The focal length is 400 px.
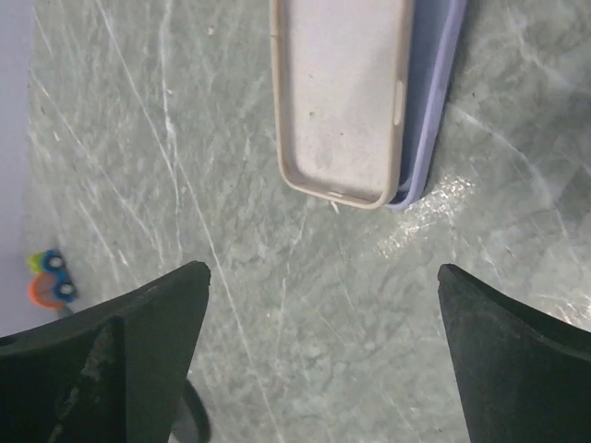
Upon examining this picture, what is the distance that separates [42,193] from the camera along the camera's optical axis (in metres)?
0.688

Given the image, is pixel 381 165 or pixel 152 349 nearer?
pixel 152 349

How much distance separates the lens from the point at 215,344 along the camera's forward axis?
416 millimetres

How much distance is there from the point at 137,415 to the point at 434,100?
0.544 feet

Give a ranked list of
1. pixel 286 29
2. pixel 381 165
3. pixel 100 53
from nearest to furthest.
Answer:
1. pixel 381 165
2. pixel 286 29
3. pixel 100 53

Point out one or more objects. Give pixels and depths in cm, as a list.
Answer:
- empty beige case [340,92]: 22.2 cm
- lavender case [434,101]: 18.0 cm

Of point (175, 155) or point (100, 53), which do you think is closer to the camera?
point (175, 155)

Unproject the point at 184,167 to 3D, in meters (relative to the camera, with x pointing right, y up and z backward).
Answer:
(-0.096, 0.047, -0.361)

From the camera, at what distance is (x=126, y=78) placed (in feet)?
1.278

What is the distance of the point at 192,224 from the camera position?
0.379m

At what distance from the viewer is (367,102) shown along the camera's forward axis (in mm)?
211

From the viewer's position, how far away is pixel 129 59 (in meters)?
0.375

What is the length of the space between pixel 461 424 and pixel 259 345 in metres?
0.183

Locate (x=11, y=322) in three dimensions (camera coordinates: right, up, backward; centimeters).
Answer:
(-59.7, -21.4, -90.8)

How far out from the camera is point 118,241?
0.518 meters

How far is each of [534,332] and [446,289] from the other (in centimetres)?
5.5

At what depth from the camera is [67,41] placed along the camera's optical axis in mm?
457

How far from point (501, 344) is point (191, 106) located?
299mm
